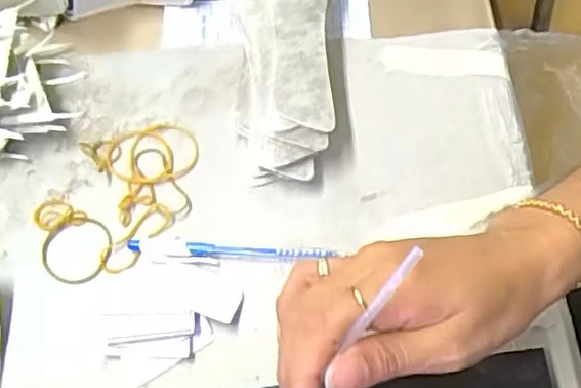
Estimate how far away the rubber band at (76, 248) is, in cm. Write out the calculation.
Edges: (41, 250), (112, 250)
Real size ≈ 4.4 cm
Size in pixels = 112 - 41 = 71 px
Focal length ≈ 690 px
Depth = focal length · real size / size in pixels = 690 · 4.4 / 71 = 42.8 cm
